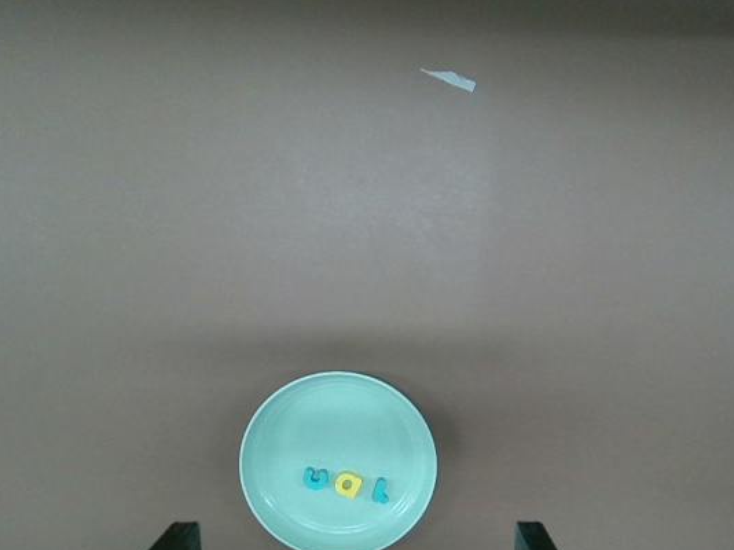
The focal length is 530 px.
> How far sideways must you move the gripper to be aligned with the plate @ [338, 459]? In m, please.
Left 0.05 m
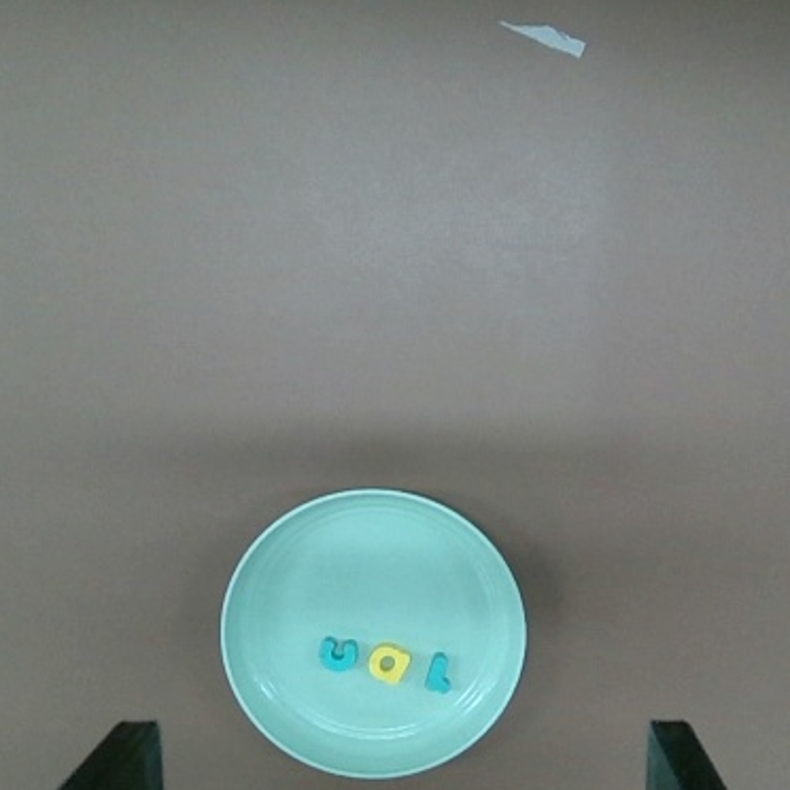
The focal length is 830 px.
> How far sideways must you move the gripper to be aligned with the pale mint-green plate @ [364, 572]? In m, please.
Left 0.05 m
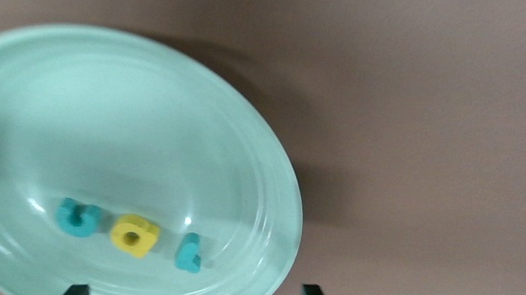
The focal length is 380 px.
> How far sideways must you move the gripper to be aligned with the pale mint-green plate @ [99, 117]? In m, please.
Left 0.05 m
